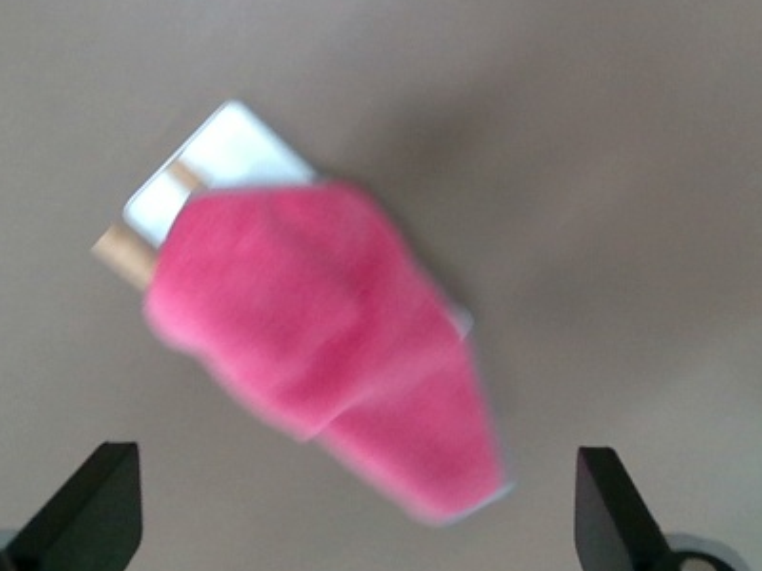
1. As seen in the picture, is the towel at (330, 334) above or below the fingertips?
above
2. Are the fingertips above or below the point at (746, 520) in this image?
above
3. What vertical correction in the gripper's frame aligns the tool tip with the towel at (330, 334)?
down by 4 centimetres
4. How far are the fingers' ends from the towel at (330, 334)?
about 24 centimetres
